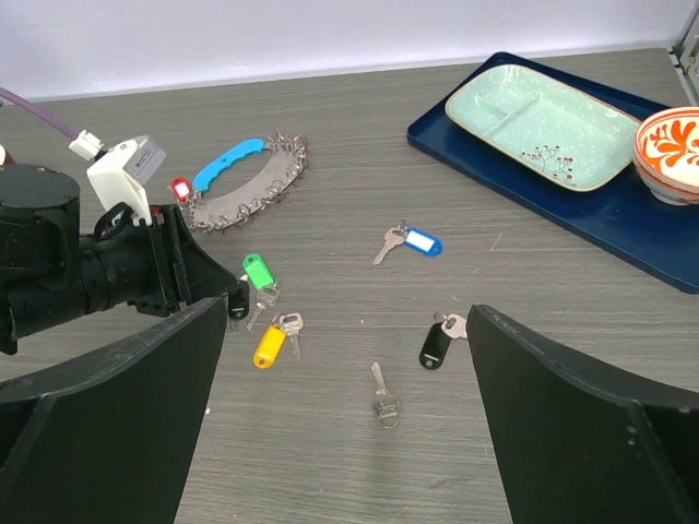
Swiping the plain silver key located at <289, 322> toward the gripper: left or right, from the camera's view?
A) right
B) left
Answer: A
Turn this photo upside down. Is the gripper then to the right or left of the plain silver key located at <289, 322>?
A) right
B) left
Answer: B
